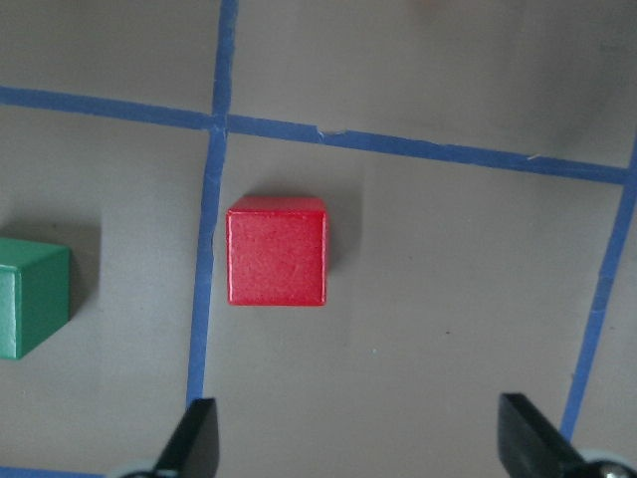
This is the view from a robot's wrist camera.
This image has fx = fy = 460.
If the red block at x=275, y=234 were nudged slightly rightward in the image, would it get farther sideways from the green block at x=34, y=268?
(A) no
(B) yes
(B) yes
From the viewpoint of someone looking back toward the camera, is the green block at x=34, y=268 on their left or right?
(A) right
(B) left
(A) right
